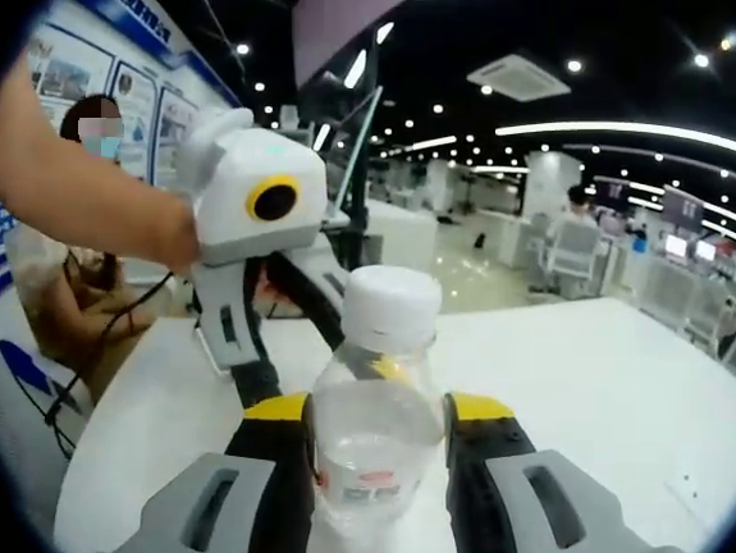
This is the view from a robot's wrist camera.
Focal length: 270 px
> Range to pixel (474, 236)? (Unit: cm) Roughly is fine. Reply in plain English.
Pixel (474, 236) appears at a camera distance of 436 centimeters.
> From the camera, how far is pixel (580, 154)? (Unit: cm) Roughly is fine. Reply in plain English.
Measured from the camera, pixel (580, 154) is 376 centimeters away.
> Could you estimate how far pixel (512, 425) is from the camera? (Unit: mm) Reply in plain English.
The camera sees pixel (512, 425) at a depth of 74 millimeters.
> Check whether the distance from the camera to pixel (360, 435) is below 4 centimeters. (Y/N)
N.
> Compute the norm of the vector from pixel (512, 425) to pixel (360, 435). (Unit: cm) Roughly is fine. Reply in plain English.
Pixel (360, 435) lies at a distance from pixel (512, 425) of about 5 centimeters.
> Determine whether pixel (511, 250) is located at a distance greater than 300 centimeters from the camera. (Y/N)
Y.
